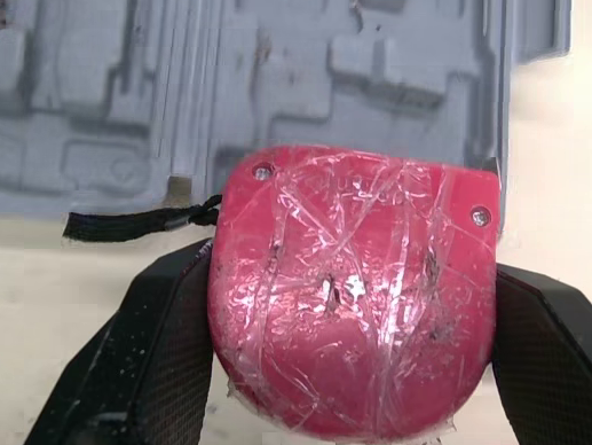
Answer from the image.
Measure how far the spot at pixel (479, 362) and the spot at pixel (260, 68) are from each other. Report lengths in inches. 5.3
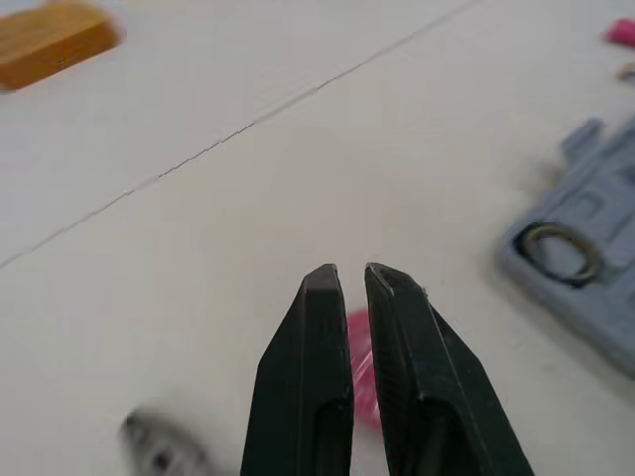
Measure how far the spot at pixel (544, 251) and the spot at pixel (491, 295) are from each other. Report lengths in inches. 1.7
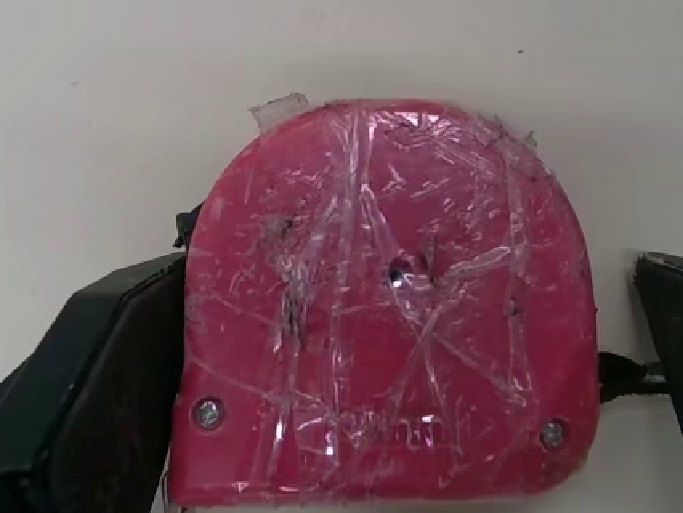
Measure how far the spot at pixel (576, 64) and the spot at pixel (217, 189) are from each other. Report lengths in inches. 2.7
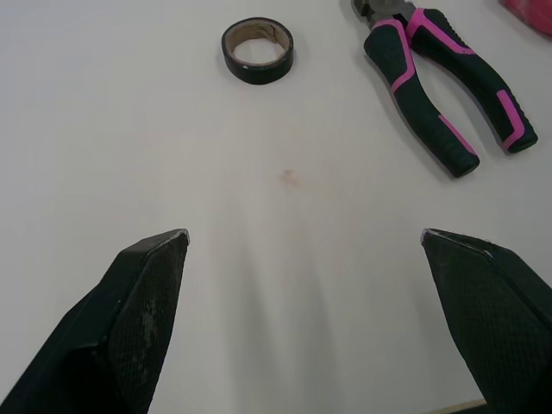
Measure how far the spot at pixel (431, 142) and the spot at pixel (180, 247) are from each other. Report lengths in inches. 5.4
